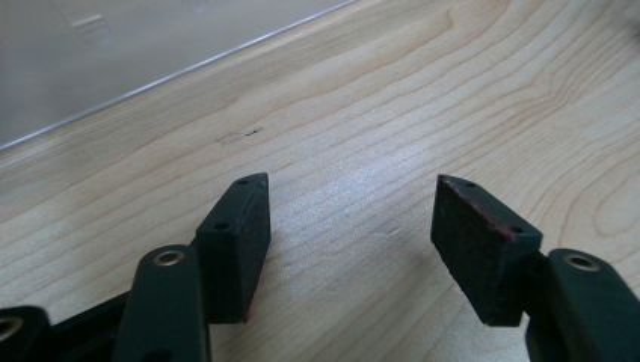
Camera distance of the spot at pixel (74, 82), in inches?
Approximately 6.0 in.
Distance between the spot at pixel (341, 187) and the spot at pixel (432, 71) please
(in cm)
Approximately 9.4 cm.
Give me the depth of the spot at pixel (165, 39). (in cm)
Approximately 16.3 cm.
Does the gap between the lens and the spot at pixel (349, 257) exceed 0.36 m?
No.
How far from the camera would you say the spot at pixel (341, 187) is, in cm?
Approximately 16.3 cm.
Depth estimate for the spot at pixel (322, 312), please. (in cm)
Approximately 13.9 cm.
